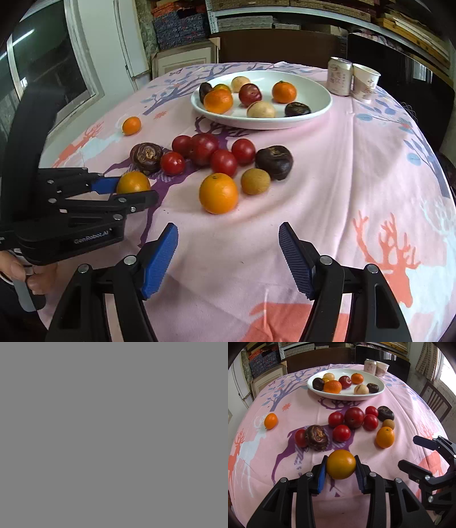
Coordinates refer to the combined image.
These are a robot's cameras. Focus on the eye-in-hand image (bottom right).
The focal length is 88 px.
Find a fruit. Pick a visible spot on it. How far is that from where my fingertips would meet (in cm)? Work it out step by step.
Where the fingertips would meet: pixel (340, 459), depth: about 13.1 cm
Fruit: pixel (340, 464), depth: about 9.3 cm
Forward = object depth - fingertip depth = 9.3 - 13.1 = -3.8 cm
Right of the fingertips: about 0.1 cm
Down from the fingertips: about -0.4 cm
Straight-line distance = sqrt(forward^2 + right^2 + down^2) = sqrt((-3.8)^2 + 0.1^2 + (-0.4)^2) = 3.8 cm
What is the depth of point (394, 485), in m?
0.061
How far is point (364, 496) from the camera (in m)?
0.104
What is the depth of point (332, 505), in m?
0.097
